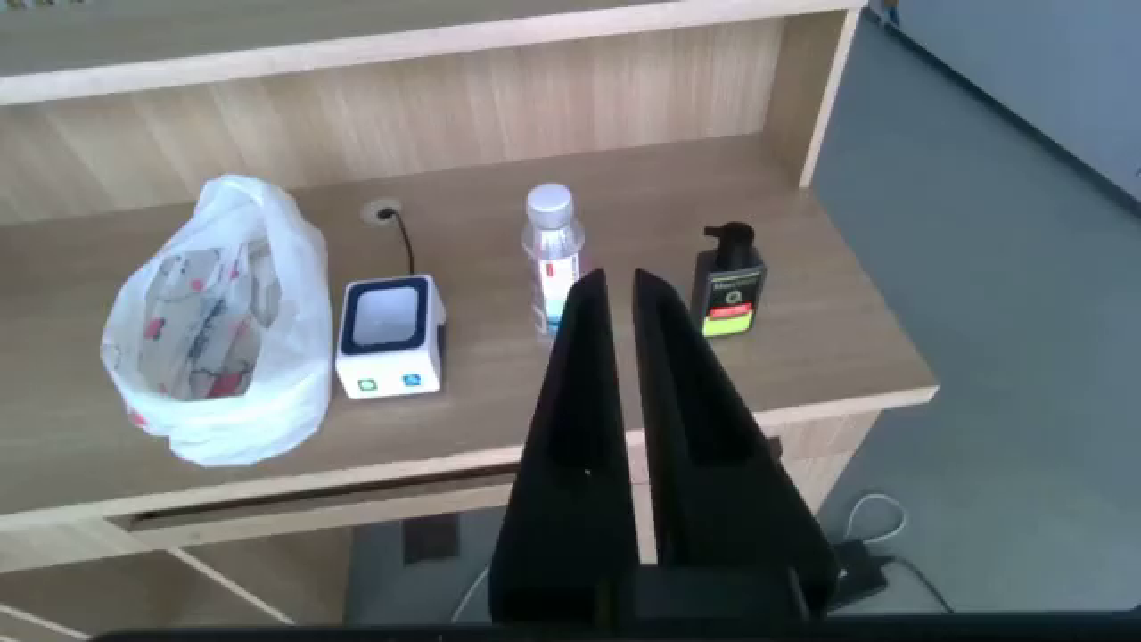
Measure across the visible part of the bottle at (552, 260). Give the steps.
Physical span ≈ 4.4 cm
Opposite edges: (528, 257), (577, 263)
Span in the image = √((577 - 528)² + (263 - 257)²) = 49 px
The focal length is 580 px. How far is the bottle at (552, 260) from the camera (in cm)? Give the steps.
Distance = focal length × physical span / span in the image = 580 × 4.4 / 49 = 52.1 cm
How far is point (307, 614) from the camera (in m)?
1.01
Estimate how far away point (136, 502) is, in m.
0.55
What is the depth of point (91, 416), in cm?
61.1
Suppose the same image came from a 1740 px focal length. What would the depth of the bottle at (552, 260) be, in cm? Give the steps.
Distance = focal length × physical span / span in the image = 1740 × 4.4 / 49 = 156.2 cm
